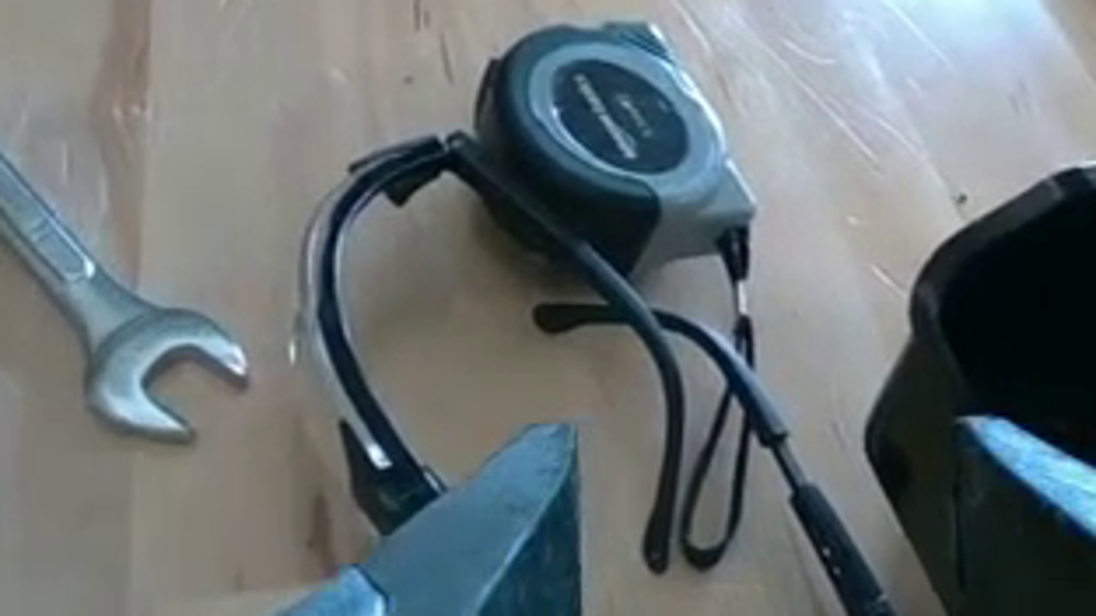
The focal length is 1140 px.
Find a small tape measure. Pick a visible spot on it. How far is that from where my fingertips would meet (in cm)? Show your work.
Where the fingertips would meet: pixel (781, 466), depth ≈ 10.9 cm
Small tape measure: pixel (597, 124), depth ≈ 26.3 cm
Ahead = object depth − fingertip depth = 26.3 − 10.9 = 15.4 cm
Right of the fingertips ≈ -2.8 cm
Down from the fingertips ≈ -5.3 cm
Total distance = √(ahead² + right² + down²) = √(15.4² + (-2.8)² + (-5.3)²) = 16.5 cm
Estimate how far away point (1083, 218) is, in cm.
18.2
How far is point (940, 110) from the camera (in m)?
0.363
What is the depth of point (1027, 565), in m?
0.087
